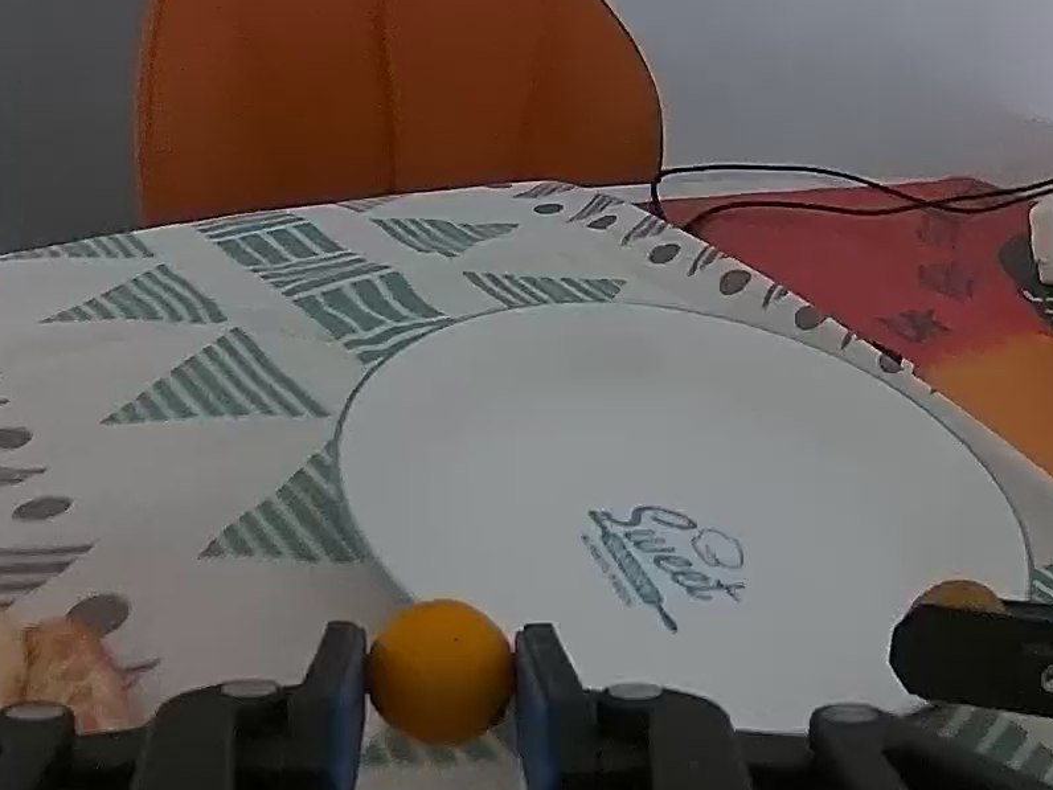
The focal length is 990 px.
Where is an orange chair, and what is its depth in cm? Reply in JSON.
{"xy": [390, 61], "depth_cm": 79.6}
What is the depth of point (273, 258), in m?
0.46
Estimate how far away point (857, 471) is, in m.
0.31
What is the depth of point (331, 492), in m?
0.31
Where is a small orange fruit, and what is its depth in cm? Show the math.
Pixel: (439, 670)
Edges: (441, 600), (441, 745)
Apparent span = 745 - 600 = 145 px
Real span ≈ 2.1 cm
Distance = focal length · real span / apparent span = 990 · 2.1 / 145 = 14.3 cm
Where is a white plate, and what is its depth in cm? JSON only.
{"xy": [589, 445], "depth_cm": 33.0}
